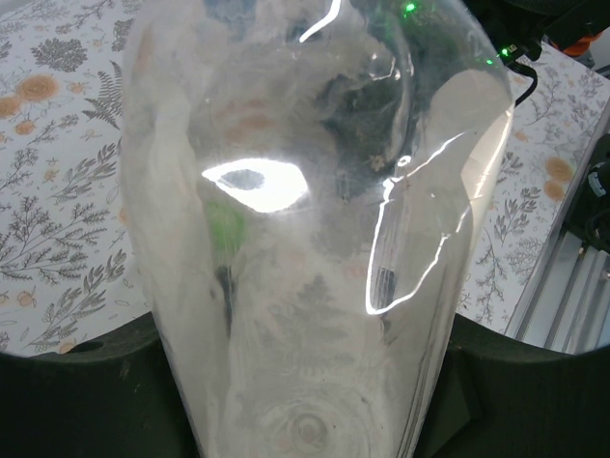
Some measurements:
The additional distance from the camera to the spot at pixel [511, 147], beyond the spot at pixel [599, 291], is 7.9 cm.
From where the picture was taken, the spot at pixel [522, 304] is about 40.9 cm away.
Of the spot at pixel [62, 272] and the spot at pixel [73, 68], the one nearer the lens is the spot at pixel [62, 272].
